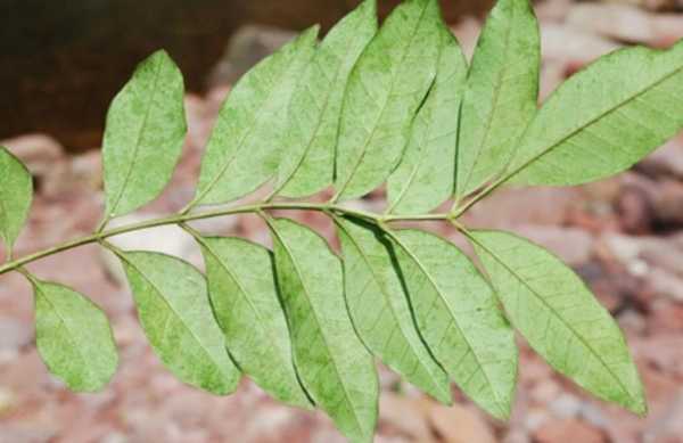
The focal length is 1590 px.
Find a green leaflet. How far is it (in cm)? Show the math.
Pixel: (433, 139)
Edges: (412, 212), (453, 37)
Span in pixels = √((453 − 412)² + (212 − 37)²) = 180 px
Physical span ≈ 5.6 cm
Distance = focal length × physical span / span in pixels = 1590 × 5.6 / 180 = 49.5 cm
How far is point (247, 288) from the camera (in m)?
0.489
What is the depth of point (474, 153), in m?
0.490
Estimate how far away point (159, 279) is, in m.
0.496
